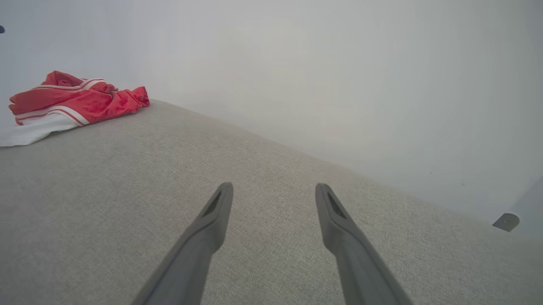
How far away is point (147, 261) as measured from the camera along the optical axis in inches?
7.44

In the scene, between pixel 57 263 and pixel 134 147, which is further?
pixel 134 147

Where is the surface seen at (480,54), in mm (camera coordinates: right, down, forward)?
(354, -164, 337)

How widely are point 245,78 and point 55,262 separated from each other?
521 mm

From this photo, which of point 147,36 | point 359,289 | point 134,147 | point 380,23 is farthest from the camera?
point 147,36

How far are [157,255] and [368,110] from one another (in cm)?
46.3

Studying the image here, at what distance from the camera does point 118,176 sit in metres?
0.277

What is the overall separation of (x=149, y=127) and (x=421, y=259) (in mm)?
457

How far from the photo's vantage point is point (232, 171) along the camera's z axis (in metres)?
0.303

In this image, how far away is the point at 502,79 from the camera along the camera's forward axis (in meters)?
0.335

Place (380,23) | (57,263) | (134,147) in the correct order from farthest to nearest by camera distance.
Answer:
(380,23) → (134,147) → (57,263)

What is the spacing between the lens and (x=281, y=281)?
183 millimetres

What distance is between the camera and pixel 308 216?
0.806 feet

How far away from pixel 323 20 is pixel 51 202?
53.1cm

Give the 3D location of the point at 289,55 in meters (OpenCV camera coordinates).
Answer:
(0.044, -0.229, 0.497)

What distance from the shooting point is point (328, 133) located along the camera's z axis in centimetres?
53.6

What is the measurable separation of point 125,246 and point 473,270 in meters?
0.357

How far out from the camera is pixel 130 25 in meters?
0.713

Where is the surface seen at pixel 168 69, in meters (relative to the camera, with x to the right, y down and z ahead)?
(-0.351, -0.284, 0.717)

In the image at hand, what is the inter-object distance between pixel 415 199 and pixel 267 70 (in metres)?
0.427

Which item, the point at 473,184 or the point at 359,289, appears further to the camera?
the point at 473,184

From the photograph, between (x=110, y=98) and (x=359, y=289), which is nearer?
(x=359, y=289)

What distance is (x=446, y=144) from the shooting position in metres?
0.419
